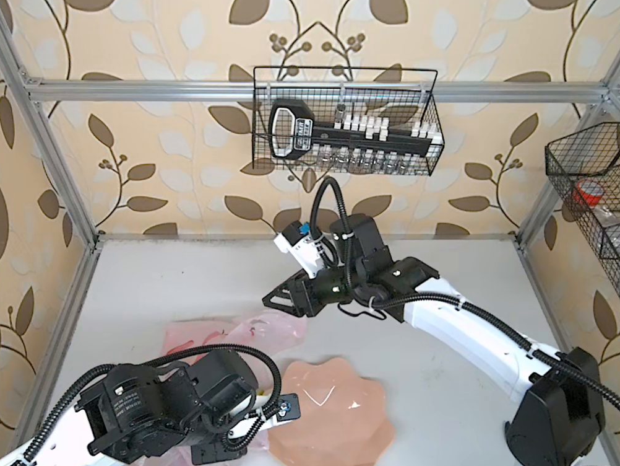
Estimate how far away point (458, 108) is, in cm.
97.7
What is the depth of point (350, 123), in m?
0.837
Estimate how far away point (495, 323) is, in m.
0.528
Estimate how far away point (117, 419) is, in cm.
41.6
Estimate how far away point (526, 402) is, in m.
0.471
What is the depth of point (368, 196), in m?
1.168
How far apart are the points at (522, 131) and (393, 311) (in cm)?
67.7
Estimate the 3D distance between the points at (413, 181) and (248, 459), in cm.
75.6
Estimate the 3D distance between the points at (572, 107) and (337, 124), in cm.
54.5
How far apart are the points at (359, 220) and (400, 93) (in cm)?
41.9
